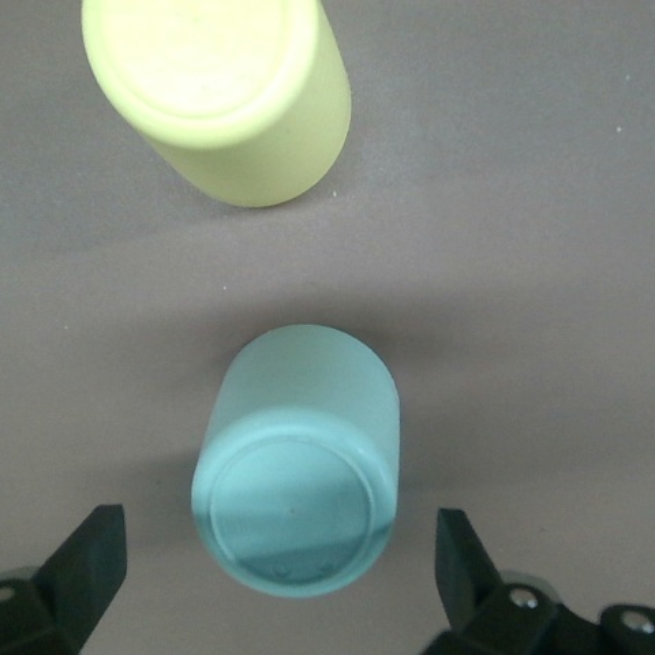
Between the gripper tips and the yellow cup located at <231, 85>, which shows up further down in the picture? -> The gripper tips.
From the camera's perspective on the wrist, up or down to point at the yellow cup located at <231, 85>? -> Up.
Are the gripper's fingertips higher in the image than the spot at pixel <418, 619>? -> Yes.
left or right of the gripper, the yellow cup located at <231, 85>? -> Left.
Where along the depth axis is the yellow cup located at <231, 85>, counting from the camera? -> 12.3 centimeters.
